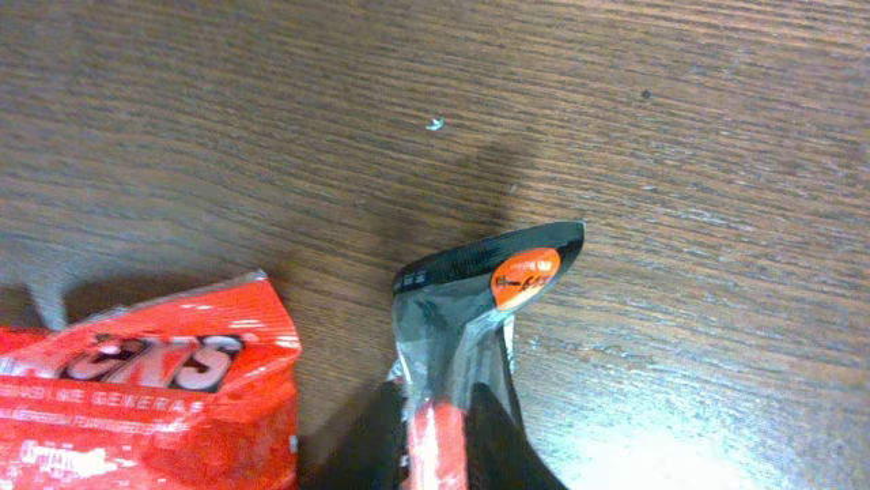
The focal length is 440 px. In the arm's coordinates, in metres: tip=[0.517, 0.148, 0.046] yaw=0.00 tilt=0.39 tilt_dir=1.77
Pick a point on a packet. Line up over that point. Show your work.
Packet: at (150, 394)
Where the gripper would land: (430, 405)
Offset right in the picture ≈ -0.078 m
Offset up in the picture ≈ -0.007 m, after correcting for the viewing angle (in raw pixels, the point is above the landing spot)
Picture right, in the arm's axes = (cos(yaw), sin(yaw)) = (cos(0.00), sin(0.00)) = (1.000, 0.000)
Picture up, in the arm's axes = (-sin(yaw), cos(yaw)) = (0.000, 1.000)
Move = offset right · picture right + offset up · picture up = -0.078 · (1.000, 0.000) + (-0.007) · (0.000, 1.000) = (-0.078, -0.007) m
Goal = tip + move = (0.517, 0.148) + (-0.078, -0.007) = (0.439, 0.141) m
Distance to move = √((-0.078)² + (-0.007)²) = 0.078 m
Lined up to begin with (within 0.02 m)? 0.078 ≥ 0.02, so no
